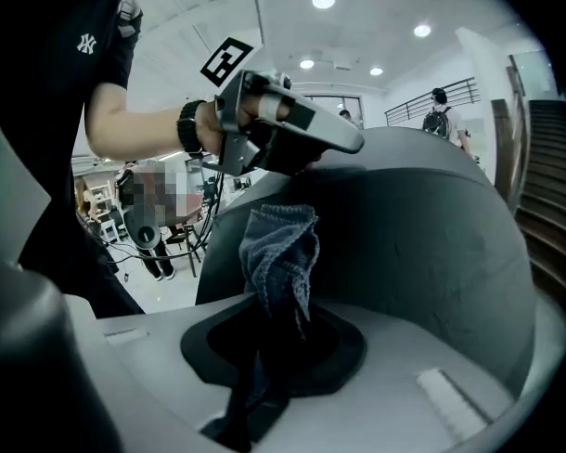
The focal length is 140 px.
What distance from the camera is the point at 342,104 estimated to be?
17.238 ft

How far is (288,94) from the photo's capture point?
9.6cm

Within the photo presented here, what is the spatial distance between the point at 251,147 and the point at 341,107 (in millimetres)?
8283

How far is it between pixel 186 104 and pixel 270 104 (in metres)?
0.120

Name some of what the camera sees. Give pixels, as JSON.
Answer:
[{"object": "blue-grey cloth", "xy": [282, 254]}]

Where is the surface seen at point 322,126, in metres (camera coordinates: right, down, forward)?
(0.035, -0.088, 0.107)

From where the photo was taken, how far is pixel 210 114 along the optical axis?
0.400 ft

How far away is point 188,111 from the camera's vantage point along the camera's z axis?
12.2 centimetres

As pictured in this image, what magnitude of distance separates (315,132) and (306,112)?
0.019 metres

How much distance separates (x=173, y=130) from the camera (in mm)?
129

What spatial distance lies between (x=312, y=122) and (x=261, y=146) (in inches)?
2.39

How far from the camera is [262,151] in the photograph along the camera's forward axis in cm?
14.5

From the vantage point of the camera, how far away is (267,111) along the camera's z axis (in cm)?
10.9

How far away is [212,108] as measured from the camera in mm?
119

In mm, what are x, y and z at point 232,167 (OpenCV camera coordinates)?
(-59, -69, 151)
